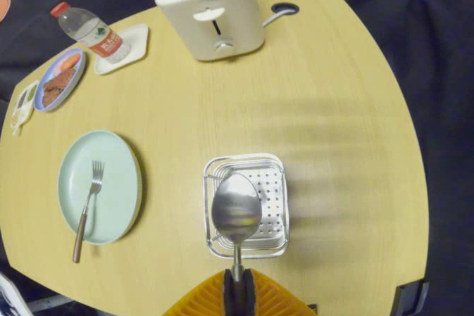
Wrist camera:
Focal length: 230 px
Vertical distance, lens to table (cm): 30
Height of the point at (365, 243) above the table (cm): 0
